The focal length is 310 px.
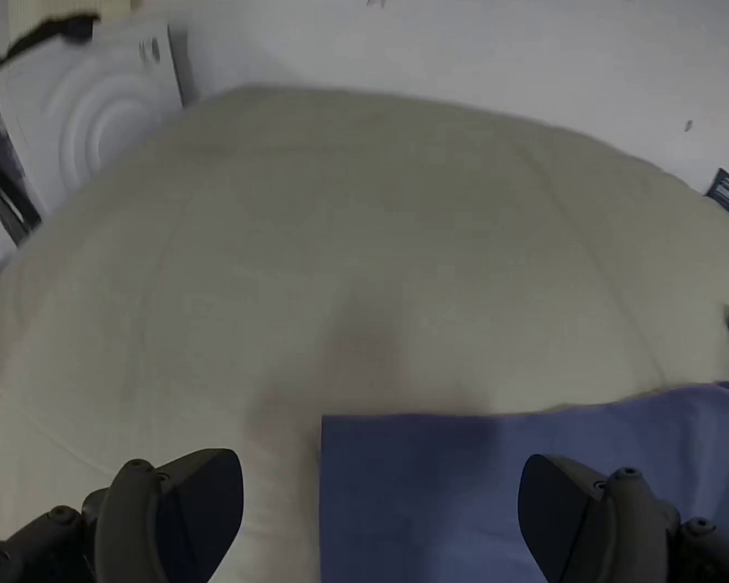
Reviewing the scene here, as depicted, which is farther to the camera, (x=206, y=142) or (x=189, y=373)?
(x=206, y=142)

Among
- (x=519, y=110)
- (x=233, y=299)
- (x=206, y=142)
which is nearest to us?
(x=233, y=299)

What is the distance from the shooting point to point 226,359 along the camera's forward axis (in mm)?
191

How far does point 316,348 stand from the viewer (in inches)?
7.75

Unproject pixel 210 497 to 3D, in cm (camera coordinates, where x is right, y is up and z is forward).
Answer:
(-4.7, -5.9, 7.2)

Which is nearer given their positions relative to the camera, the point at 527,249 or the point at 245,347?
the point at 245,347

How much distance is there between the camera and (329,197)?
0.308 meters

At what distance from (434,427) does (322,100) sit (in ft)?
2.046

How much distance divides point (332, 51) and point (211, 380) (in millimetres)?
917

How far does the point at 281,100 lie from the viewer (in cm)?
57.0

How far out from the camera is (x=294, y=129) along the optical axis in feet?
1.442

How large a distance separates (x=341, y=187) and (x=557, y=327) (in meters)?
0.248

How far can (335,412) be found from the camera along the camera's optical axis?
0.169 m

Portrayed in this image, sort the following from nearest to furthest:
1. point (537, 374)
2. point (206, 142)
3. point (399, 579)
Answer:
point (399, 579) < point (537, 374) < point (206, 142)

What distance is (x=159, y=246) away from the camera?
268 millimetres

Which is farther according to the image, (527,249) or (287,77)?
(287,77)

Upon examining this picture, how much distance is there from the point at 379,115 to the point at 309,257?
0.373m

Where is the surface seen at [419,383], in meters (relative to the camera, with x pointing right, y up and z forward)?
(0.033, -0.056, 0.180)

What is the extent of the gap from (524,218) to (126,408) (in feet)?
1.273

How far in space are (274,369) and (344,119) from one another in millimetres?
437

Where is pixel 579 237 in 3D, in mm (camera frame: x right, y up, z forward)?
(230, 64, 281)

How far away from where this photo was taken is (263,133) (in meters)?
0.435

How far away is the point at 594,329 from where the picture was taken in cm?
20.4
